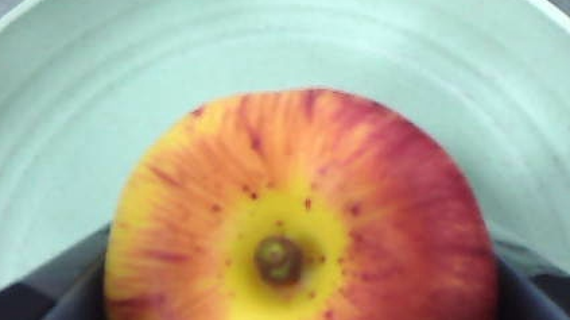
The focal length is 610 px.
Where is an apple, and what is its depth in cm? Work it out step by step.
Position in the image: (299, 239)
Edges: (107, 262), (495, 262)
Size in pixels = 495 − 107 = 388 px
True size ≈ 6.1 cm
Depth = focal length × true size ÷ size in pixels = 610 × 6.1 ÷ 388 = 9.6 cm
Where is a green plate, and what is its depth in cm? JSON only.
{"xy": [12, 158], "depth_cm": 17.7}
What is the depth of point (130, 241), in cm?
9.4
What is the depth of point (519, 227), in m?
0.16
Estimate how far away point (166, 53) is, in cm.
18.6
